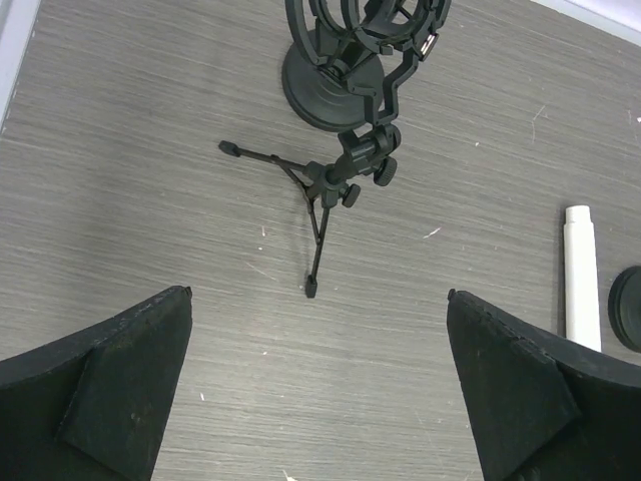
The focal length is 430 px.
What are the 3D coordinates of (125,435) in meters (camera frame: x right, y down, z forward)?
(-0.046, 0.046, 0.101)

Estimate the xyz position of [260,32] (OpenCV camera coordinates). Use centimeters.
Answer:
(-6.2, -21.7, 45.1)

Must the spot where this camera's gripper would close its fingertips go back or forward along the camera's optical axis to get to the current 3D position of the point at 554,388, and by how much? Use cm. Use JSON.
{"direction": "back", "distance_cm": 7.0}

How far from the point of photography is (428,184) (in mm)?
484

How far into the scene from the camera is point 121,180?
0.403m

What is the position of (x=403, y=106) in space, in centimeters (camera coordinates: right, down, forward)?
(9.3, -15.0, 48.5)

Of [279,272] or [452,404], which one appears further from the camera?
[452,404]

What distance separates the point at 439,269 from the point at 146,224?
0.306 m

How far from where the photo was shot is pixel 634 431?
0.192 ft

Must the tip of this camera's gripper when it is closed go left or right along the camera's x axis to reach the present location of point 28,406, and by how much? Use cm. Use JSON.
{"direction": "left", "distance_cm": 4.6}

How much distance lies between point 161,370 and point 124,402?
0.071 ft

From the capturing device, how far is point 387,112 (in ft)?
0.839

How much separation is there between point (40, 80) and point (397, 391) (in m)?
0.457

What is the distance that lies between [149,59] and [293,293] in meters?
0.268

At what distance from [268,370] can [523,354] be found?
35.8cm

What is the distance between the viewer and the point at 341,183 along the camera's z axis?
0.360 metres

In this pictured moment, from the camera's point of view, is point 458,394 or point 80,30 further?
point 458,394

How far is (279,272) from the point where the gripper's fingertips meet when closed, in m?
0.286

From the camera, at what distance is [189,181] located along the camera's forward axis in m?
0.419

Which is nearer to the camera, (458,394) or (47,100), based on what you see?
(47,100)

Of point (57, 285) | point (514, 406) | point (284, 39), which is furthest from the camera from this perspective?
point (284, 39)

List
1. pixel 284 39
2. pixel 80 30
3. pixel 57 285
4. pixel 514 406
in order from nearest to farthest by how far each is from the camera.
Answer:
pixel 514 406 < pixel 57 285 < pixel 80 30 < pixel 284 39

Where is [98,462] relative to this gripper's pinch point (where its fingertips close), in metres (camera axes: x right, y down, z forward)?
(-0.045, 0.027, -0.060)

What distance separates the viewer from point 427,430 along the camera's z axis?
456 mm

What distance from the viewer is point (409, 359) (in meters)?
0.459

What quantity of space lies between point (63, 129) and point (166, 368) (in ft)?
1.170

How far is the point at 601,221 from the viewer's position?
1.778ft
